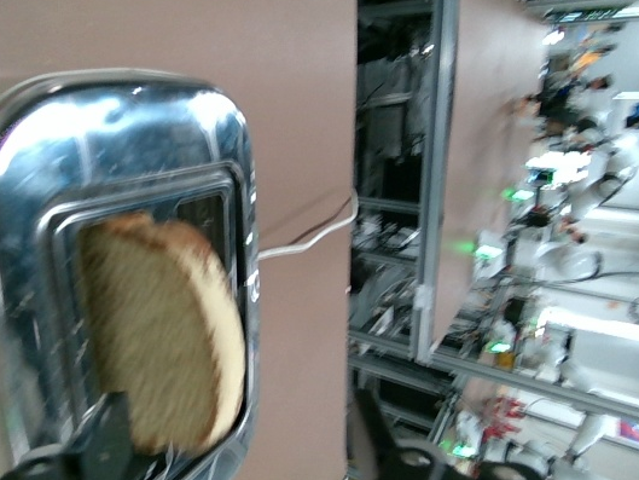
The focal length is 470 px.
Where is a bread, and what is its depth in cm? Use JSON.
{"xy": [161, 342], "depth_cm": 19.2}
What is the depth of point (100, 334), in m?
0.200
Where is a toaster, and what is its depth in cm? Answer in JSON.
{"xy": [112, 137], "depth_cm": 18.0}
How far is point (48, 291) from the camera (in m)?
0.170
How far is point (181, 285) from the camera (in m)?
0.180
